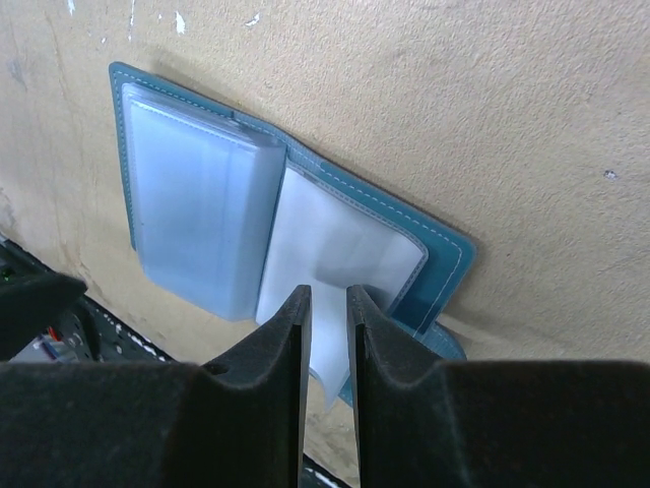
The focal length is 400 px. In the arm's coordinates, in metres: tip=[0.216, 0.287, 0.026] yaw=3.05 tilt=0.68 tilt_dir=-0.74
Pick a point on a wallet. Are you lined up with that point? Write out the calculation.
Wallet: pixel (242, 218)
Spot straight below the gripper: (339, 282)
Offset right in the image ~ -0.037 m
Offset up in the image ~ 0.023 m
Image right, in the arm's axes = (cos(yaw), sin(yaw)) = (cos(3.05), sin(3.05)) = (-0.996, 0.091)
Image up, in the arm's axes = (-sin(yaw), cos(yaw)) = (-0.091, -0.996)
Move = offset right * image right + offset up * image up = -0.037 * (-0.996, 0.091) + 0.023 * (-0.091, -0.996) = (0.035, -0.026) m
Goal = tip + move = (0.216, 0.287) + (0.035, -0.026) = (0.251, 0.261) m
Distance to move = sqrt(0.035**2 + (-0.026)**2) = 0.044 m
Lined up (within 0.02 m)? 0.044 >= 0.02, so no
